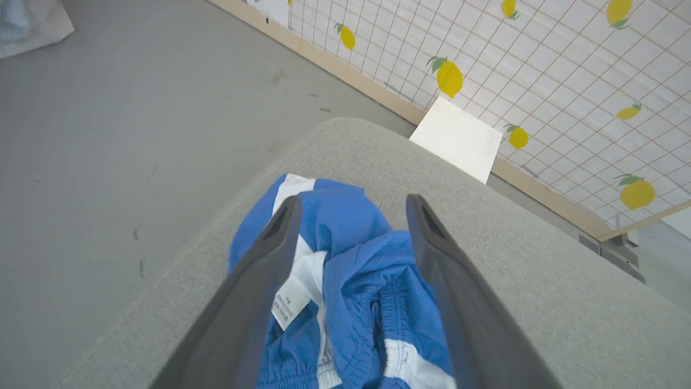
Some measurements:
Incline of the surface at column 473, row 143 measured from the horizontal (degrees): 3°
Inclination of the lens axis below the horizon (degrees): 58°
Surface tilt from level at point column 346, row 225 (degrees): 6°
